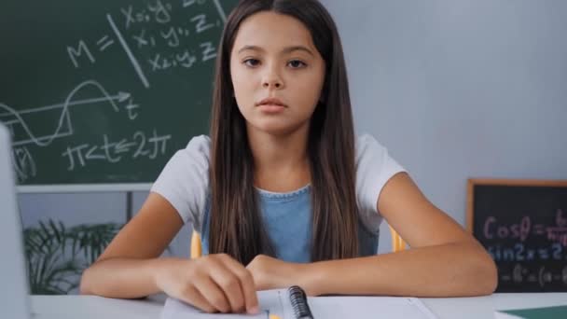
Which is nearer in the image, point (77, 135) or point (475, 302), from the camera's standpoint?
point (475, 302)

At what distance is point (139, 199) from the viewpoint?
223 centimetres

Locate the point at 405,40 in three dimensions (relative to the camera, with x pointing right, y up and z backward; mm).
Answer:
(426, 416, -2258)

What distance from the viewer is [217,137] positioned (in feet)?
4.04

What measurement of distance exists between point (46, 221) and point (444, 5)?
1559mm

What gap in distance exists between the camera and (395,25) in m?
2.26

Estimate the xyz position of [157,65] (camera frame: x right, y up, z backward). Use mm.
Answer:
(-437, 324, -2230)

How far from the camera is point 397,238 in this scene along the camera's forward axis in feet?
4.01

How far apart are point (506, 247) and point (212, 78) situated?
3.87 ft

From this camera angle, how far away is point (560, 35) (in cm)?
226

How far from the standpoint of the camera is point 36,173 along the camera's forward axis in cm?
215

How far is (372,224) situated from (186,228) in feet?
3.60

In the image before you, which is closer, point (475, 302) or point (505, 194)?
point (475, 302)

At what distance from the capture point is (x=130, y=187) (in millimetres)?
2199

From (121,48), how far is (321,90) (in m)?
1.21

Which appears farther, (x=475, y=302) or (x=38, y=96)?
(x=38, y=96)

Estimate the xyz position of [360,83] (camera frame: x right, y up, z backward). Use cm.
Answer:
(27, 27, -227)

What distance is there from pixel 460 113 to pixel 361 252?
1.15 metres

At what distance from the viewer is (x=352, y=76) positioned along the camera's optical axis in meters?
2.27

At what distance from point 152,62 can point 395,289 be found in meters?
1.62

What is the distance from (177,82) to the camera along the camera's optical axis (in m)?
2.24
